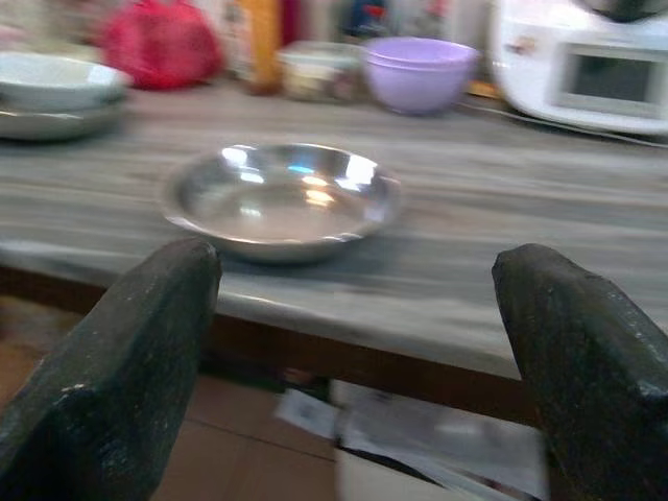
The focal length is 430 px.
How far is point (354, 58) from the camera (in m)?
0.546
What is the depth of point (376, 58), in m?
0.506
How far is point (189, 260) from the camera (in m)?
0.084
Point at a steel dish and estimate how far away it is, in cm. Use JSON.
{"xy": [280, 199], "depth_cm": 30.4}
